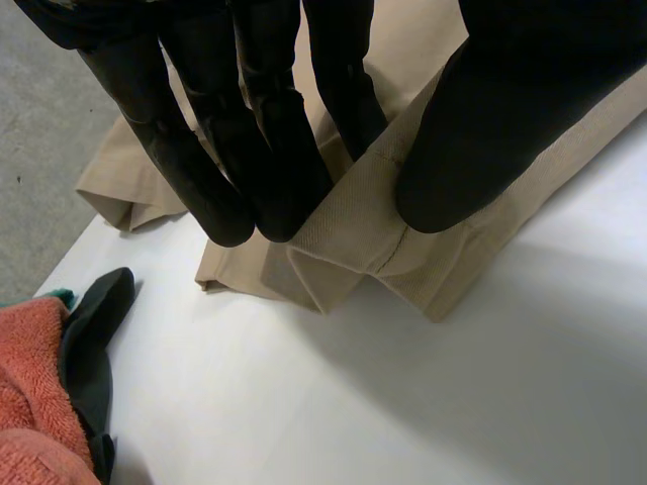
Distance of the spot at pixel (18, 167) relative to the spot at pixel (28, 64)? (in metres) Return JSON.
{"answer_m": 0.131}
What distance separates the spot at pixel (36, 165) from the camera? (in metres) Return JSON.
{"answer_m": 0.526}
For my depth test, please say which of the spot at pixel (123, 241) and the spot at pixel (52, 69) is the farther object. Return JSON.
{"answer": "spot at pixel (52, 69)"}
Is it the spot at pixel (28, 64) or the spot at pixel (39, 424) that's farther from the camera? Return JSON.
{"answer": "spot at pixel (28, 64)"}
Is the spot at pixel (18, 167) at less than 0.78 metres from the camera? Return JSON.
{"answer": true}
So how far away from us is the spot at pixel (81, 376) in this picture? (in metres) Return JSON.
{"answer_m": 0.250}
